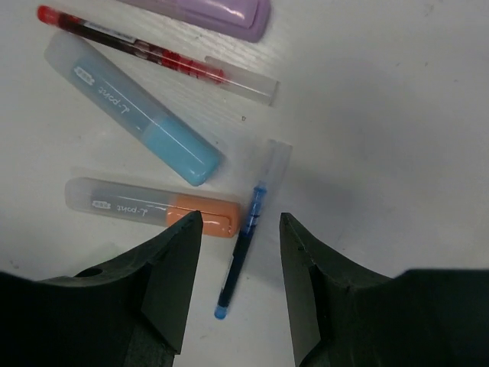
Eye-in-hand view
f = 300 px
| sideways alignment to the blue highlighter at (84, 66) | 0.091 m left |
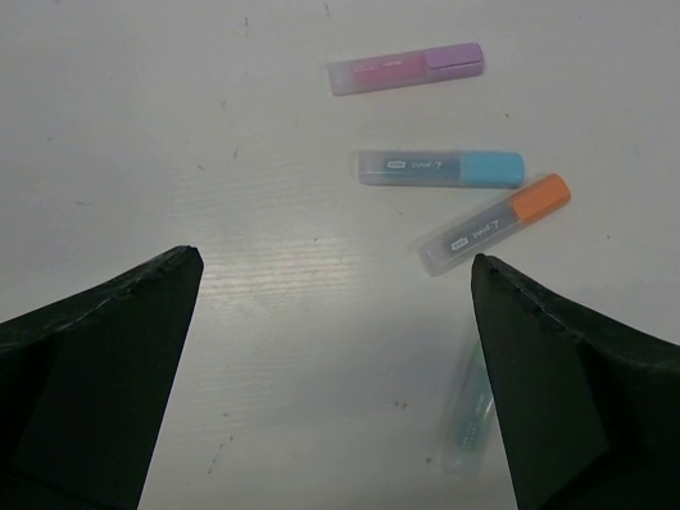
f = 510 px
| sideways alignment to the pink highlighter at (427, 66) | 0.059 m right |
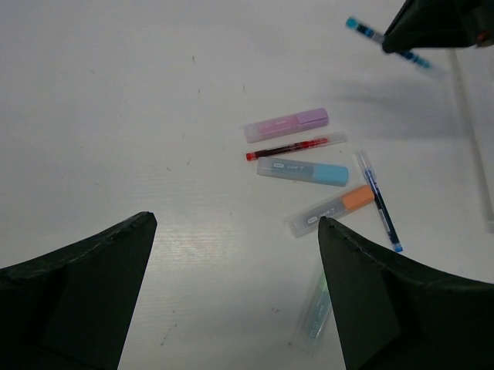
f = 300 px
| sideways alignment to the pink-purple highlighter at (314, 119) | 0.094 m right |
